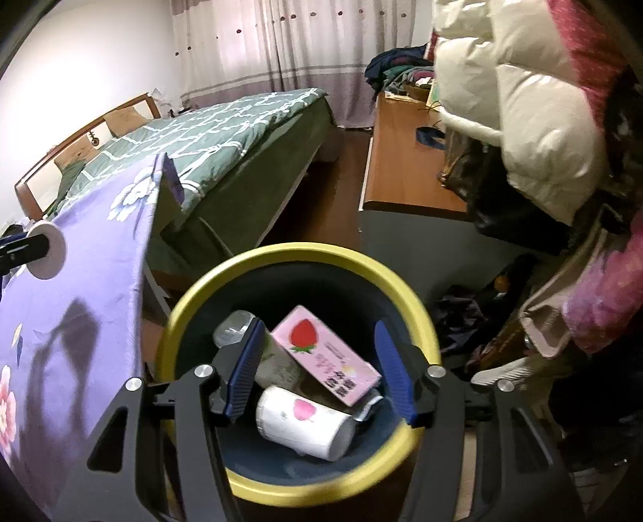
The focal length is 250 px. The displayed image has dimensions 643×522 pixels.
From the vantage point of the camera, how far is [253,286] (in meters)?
0.257

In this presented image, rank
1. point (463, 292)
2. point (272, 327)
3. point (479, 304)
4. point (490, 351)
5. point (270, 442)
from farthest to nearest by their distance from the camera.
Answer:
point (463, 292), point (479, 304), point (490, 351), point (272, 327), point (270, 442)

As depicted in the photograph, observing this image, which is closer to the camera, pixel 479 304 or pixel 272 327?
pixel 272 327

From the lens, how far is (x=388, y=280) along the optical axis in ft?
0.690

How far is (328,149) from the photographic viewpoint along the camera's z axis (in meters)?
1.984

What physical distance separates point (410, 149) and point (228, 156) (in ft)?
2.033

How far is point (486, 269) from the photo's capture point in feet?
1.800

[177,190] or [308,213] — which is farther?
[308,213]

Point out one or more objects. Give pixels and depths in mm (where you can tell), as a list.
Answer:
- green checked cover (209, 137): 1014 mm
- white puffy jacket (523, 100)
- cloth (80, 281)
- bin (297, 253): 248 mm

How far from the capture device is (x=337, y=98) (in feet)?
7.427

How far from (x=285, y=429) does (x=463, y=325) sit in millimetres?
560

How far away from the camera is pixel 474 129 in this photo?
215 mm

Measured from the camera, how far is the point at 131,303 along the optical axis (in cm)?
15.1

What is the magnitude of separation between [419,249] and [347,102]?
95.14 inches

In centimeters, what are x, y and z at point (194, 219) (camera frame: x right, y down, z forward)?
(-35.3, -12.1, 62.7)

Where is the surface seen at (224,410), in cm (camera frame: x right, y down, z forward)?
(-2.8, 4.5, 6.1)

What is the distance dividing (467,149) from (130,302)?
615 millimetres

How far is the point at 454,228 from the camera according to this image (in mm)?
493
